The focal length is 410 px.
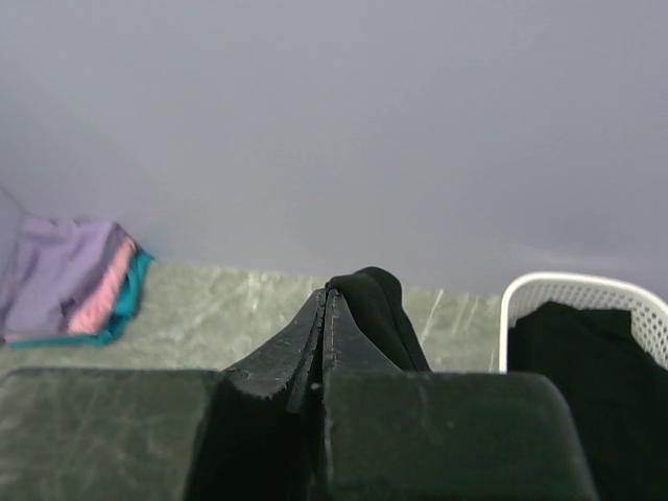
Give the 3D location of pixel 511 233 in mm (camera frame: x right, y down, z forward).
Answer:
(248, -22, 599)

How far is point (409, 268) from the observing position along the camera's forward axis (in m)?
0.713

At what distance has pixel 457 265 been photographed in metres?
0.680

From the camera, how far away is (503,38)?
1.301ft

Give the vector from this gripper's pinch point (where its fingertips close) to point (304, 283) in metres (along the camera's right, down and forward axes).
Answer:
(-0.066, 0.047, 0.627)

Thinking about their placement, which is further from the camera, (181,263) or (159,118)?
(181,263)

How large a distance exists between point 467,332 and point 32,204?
0.853 metres

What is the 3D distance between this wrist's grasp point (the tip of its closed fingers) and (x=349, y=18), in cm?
36.2

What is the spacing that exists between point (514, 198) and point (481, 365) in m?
0.270

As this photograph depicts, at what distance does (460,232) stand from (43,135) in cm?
66.6

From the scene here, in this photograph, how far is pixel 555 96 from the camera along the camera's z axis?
43.1 centimetres

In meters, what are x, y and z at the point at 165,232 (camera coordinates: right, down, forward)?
(-0.335, -0.031, 0.777)

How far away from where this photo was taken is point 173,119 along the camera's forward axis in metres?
0.562

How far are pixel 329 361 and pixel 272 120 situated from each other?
0.492 metres

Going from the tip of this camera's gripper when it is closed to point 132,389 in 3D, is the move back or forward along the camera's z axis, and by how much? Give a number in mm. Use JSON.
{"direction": "back", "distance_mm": 116}

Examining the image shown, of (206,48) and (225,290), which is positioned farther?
(225,290)

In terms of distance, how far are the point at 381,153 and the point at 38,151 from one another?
573 mm

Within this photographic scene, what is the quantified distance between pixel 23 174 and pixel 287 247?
49.2 cm

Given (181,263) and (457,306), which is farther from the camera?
(181,263)

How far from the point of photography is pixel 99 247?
2.525 ft

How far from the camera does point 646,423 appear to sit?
496 mm

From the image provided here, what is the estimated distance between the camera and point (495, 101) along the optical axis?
0.448m

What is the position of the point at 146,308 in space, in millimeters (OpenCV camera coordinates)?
(-373, 114, 779)

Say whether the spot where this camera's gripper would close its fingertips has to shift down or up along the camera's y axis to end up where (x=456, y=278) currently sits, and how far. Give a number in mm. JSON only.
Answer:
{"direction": "down", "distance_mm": 33}

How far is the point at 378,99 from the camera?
1.562ft

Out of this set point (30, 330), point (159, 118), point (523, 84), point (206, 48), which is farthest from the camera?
point (30, 330)

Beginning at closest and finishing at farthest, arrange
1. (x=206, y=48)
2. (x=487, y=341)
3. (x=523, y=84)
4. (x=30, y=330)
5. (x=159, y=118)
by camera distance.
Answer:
(x=523, y=84) < (x=206, y=48) < (x=159, y=118) < (x=487, y=341) < (x=30, y=330)
